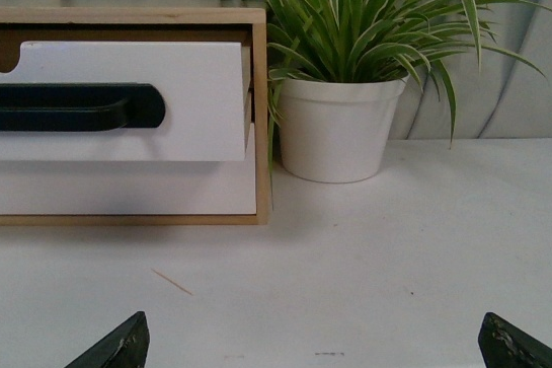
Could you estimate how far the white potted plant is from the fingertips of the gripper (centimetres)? 41.8
